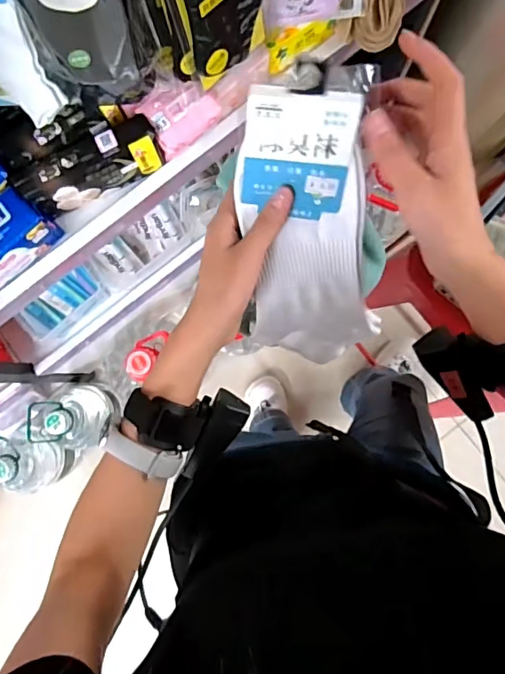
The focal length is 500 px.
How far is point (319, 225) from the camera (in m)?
0.362
